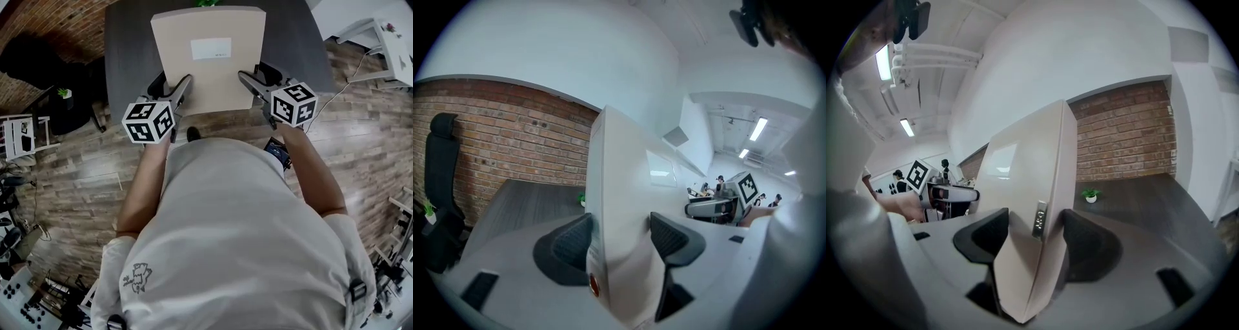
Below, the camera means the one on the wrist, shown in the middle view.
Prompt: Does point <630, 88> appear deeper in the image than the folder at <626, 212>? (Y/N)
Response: Y

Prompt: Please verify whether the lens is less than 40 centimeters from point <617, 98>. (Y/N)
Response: N

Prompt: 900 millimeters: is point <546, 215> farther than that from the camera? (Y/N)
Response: N

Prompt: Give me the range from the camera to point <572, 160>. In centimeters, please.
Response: 75.8

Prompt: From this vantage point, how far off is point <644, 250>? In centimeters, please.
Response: 7.8

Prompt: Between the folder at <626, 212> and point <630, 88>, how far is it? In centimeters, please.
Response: 94.0

